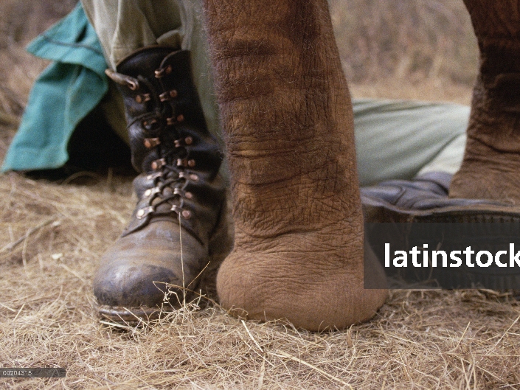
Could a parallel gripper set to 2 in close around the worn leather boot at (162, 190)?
No

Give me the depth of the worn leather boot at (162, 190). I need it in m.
0.929 m

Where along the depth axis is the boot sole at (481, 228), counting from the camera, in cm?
89.8 cm

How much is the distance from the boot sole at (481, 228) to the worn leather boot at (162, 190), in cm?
34.2 cm

